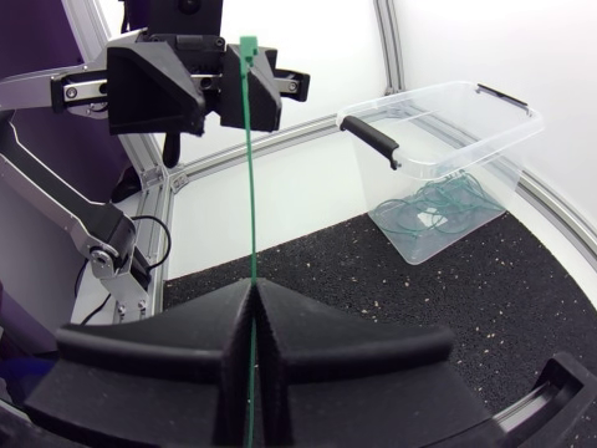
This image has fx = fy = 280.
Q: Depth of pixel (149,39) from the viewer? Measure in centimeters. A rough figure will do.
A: About 12 cm
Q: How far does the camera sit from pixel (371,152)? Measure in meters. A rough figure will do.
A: About 0.34 m
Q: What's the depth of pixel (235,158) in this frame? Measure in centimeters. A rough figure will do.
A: About 71 cm
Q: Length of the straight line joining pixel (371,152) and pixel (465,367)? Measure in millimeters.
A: About 282 mm
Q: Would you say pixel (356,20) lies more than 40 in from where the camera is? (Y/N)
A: N
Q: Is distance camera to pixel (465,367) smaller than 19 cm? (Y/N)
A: N
